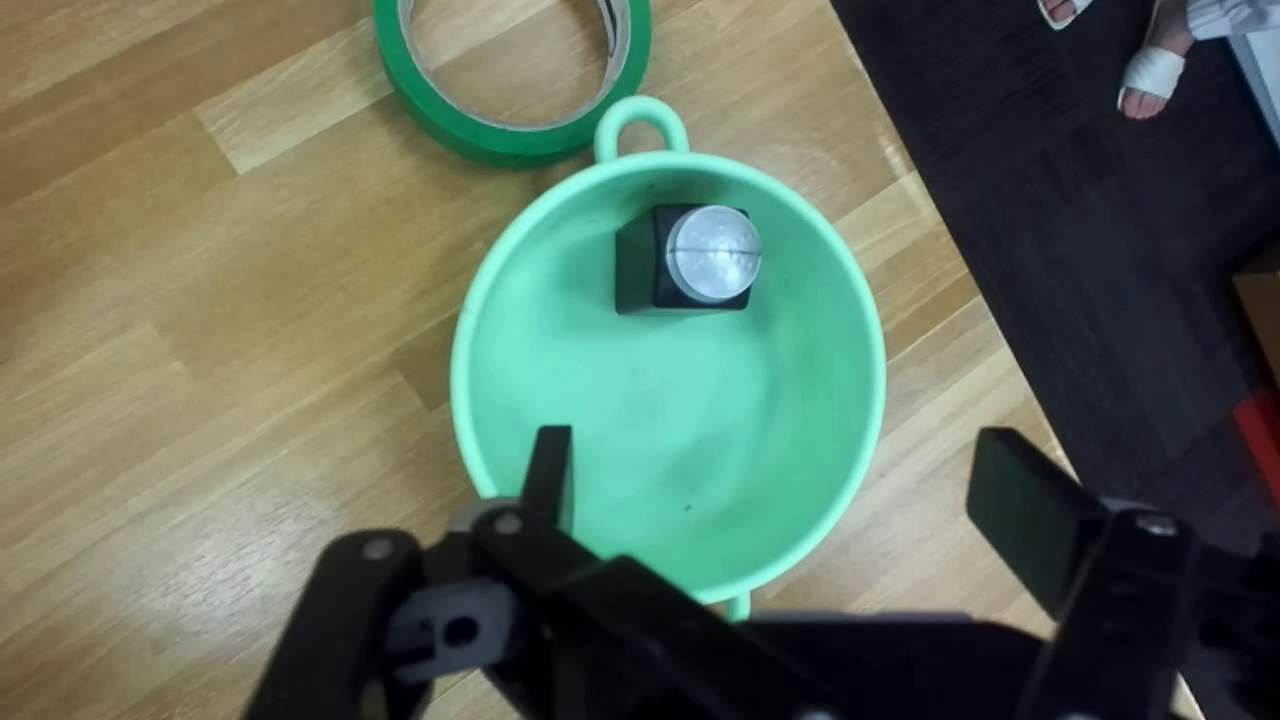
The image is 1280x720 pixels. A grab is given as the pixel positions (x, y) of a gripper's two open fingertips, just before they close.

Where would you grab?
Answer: [[685, 343], [704, 134]]

